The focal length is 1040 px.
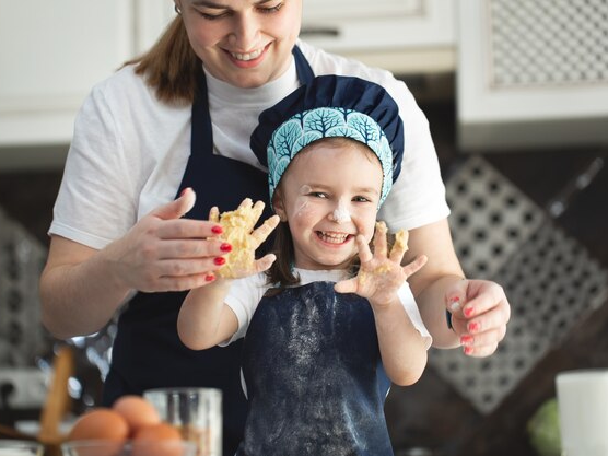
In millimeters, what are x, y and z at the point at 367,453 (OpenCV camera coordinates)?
(79, 279, 1283)

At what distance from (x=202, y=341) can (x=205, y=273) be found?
20 centimetres

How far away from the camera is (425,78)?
2.59 metres

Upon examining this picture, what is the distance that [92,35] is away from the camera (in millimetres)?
2554

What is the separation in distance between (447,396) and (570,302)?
15.8 inches

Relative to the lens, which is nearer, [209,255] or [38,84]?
[209,255]

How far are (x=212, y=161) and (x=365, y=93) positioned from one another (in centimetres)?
26

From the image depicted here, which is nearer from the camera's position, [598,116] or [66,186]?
[66,186]

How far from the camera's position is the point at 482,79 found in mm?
2437

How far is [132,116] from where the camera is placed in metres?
1.56

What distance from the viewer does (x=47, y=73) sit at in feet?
8.43

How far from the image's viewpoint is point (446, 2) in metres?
2.44

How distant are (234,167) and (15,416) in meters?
1.57

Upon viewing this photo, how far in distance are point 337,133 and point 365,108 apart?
0.08 meters

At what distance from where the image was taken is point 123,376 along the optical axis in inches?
63.1

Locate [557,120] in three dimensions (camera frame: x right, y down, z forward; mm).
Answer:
(594, -252, 2443)

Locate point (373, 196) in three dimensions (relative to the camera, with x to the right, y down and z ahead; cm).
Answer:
(9, -4, 135)

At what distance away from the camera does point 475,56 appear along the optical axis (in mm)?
2447

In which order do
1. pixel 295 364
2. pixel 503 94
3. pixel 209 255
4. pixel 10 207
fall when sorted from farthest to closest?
pixel 10 207 → pixel 503 94 → pixel 295 364 → pixel 209 255

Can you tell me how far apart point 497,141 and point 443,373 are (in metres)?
0.62

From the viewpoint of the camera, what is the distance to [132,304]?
162 centimetres

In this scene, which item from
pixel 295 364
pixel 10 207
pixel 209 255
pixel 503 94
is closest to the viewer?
pixel 209 255

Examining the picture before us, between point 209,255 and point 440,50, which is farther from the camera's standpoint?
point 440,50
